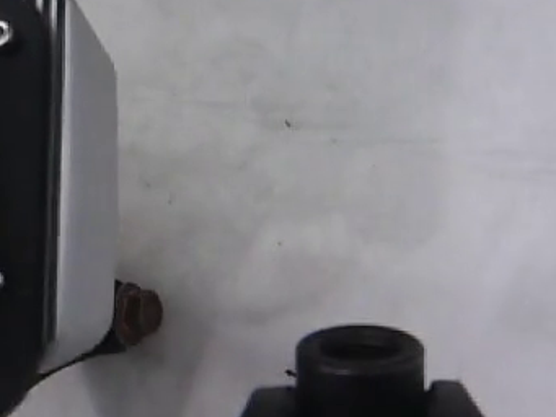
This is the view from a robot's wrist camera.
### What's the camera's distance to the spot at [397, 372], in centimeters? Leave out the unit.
10.1

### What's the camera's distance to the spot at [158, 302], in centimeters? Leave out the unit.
27.6

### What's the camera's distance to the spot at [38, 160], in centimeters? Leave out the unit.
13.3

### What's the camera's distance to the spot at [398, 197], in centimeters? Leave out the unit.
26.3

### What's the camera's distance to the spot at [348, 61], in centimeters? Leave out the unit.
27.5

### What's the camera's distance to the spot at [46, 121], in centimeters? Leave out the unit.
13.4

